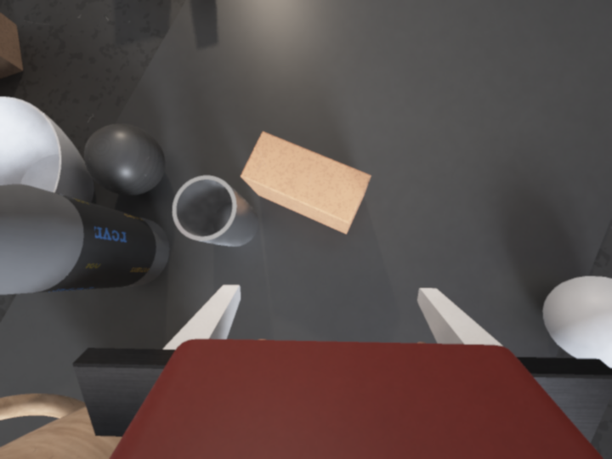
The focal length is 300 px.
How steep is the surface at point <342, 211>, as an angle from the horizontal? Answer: About 0°.
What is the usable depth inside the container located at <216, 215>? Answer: About 4 centimetres.
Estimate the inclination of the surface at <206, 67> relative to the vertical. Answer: About 90°.
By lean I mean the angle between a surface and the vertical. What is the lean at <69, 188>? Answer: About 16°.
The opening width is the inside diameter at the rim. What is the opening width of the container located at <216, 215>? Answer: About 3 centimetres.
